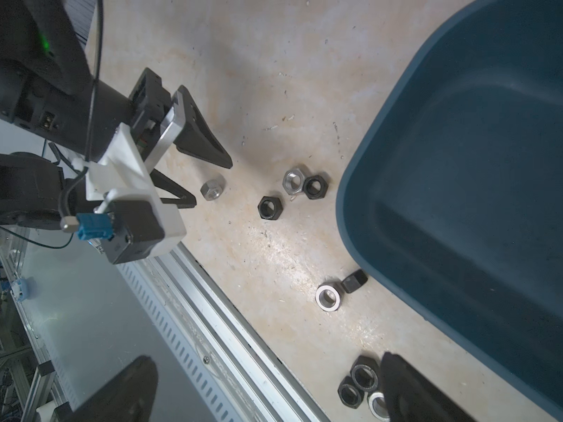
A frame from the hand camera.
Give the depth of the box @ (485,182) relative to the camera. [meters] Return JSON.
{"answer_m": 0.186}
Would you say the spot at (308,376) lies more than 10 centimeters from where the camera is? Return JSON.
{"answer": true}
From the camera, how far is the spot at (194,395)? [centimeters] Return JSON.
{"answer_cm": 32.6}
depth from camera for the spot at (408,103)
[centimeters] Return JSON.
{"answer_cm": 17.1}
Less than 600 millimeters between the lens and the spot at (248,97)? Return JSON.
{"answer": true}
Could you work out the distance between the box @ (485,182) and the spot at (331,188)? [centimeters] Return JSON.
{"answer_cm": 11.5}
